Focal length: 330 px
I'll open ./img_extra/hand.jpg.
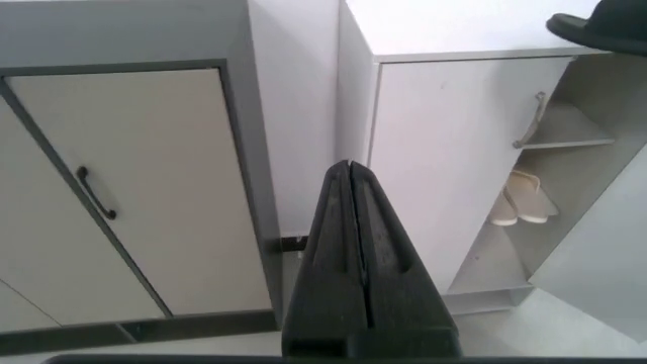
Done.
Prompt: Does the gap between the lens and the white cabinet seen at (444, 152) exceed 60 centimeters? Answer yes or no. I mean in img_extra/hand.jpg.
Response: No.

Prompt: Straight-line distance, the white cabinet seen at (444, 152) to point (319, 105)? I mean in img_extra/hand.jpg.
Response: Approximately 30.2 centimeters.

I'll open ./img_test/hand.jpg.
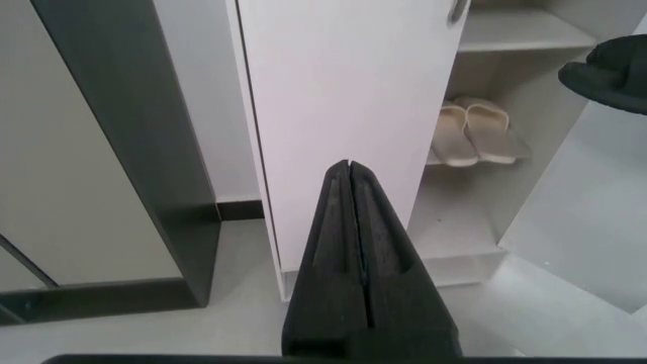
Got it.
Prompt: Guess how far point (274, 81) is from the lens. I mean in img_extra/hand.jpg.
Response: Approximately 63.1 centimeters.

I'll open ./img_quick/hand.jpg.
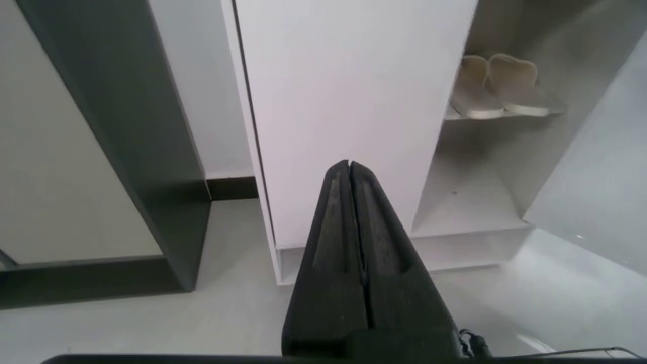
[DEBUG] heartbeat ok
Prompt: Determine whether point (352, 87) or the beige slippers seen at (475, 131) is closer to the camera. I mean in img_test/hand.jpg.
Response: Point (352, 87).

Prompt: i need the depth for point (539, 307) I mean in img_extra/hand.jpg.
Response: Approximately 86.5 centimeters.

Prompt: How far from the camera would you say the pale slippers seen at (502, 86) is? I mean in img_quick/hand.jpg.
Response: Approximately 48.6 centimeters.

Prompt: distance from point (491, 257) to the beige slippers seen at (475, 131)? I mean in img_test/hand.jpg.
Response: Approximately 29.0 centimeters.

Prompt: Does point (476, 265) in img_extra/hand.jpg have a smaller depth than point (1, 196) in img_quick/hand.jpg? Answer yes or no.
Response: No.

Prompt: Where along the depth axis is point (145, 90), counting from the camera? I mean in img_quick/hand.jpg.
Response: Approximately 47.5 centimeters.

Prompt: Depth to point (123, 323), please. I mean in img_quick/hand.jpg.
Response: Approximately 56.6 centimeters.

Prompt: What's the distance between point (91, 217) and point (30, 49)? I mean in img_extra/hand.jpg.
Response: Approximately 22.9 centimeters.

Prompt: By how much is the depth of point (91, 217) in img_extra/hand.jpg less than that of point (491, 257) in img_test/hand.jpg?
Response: 21.4 centimeters.

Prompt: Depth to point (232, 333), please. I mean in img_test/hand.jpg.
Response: Approximately 65.3 centimeters.

